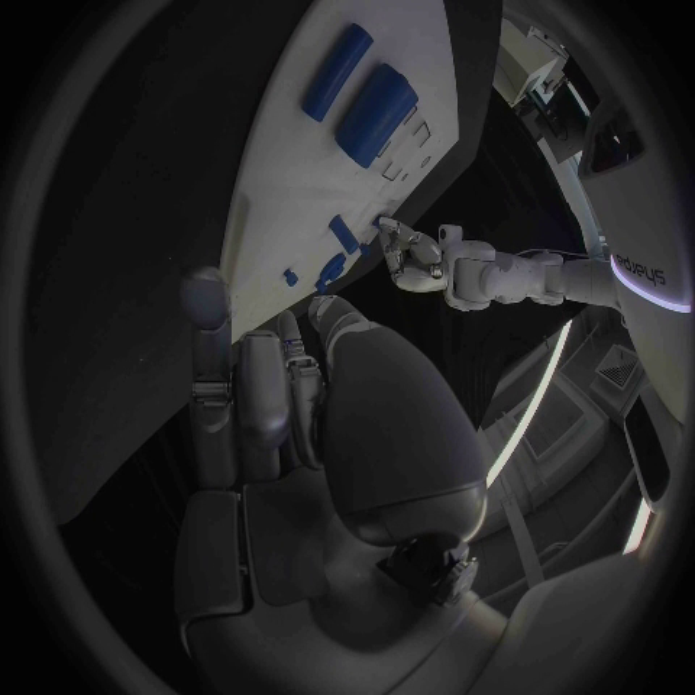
[INFO] more distant of the surface at 257,175 / the surface at 374,196: the surface at 374,196
[INFO] sensor-to-surface at 268,268 distance: 18.0 centimetres
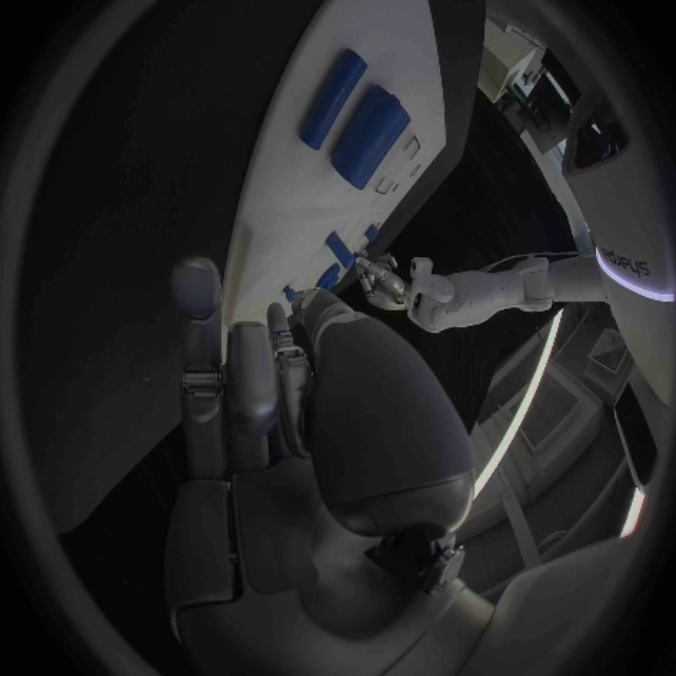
[INFO] more distant of the surface at 325,200 / the surface at 369,150: the surface at 325,200
[INFO] sensor-to-surface at 352,235 distance: 29.5 centimetres
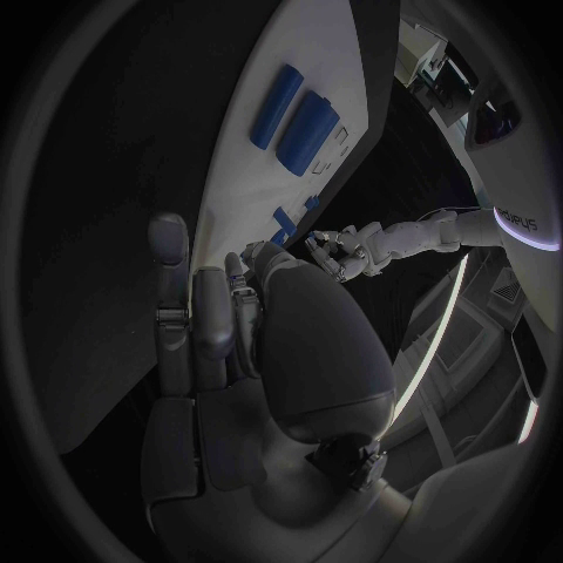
[INFO] more distant of the surface at 218,197 / the surface at 208,236: the surface at 208,236
[INFO] sensor-to-surface at 298,171 distance: 12.7 centimetres
